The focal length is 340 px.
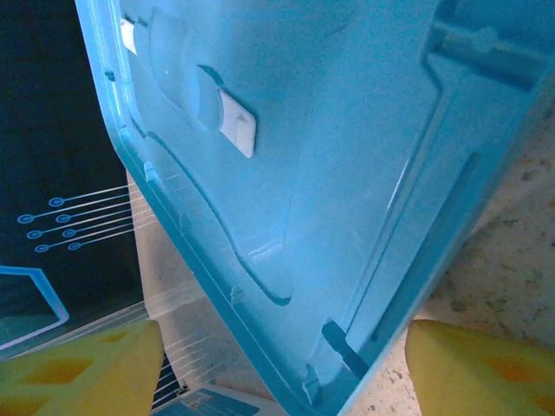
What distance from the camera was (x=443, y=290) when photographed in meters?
0.090

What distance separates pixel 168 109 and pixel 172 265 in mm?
212

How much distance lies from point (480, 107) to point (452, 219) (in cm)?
2.6

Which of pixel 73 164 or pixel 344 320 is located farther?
pixel 73 164

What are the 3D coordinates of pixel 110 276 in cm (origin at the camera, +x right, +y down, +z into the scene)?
(-32.1, 12.5, 64.4)

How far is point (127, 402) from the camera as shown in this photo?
0.241ft

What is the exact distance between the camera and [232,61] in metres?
0.137

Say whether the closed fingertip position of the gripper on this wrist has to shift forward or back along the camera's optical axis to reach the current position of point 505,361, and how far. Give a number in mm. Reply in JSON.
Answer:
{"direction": "back", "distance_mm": 24}

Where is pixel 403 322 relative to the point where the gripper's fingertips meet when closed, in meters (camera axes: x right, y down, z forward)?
(0.037, 0.000, 0.012)

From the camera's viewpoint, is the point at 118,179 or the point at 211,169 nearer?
the point at 211,169

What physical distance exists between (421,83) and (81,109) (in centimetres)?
38.3

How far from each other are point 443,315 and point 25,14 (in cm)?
36.5

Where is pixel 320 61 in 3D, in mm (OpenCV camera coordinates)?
(12, -45, 100)

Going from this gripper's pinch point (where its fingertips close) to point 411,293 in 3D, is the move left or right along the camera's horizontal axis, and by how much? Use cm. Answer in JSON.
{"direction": "right", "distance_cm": 3.7}

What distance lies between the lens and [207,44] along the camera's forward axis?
0.489ft

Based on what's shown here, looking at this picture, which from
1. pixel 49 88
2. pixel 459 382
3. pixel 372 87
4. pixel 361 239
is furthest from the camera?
pixel 49 88

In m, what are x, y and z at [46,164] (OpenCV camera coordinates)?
(-0.269, -0.055, 0.389)

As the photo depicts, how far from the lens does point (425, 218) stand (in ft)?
0.286

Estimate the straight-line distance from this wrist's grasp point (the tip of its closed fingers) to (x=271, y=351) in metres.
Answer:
0.116

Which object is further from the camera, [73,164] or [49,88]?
[73,164]

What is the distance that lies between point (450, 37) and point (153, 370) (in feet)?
0.341

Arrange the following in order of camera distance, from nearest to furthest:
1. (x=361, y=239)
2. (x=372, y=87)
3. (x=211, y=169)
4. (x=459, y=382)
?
(x=459, y=382)
(x=372, y=87)
(x=361, y=239)
(x=211, y=169)

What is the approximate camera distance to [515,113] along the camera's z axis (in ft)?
0.209

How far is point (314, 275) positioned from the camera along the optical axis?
0.459 feet

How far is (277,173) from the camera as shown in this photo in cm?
13.9

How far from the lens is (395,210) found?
0.312ft

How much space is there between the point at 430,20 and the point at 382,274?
0.229 feet
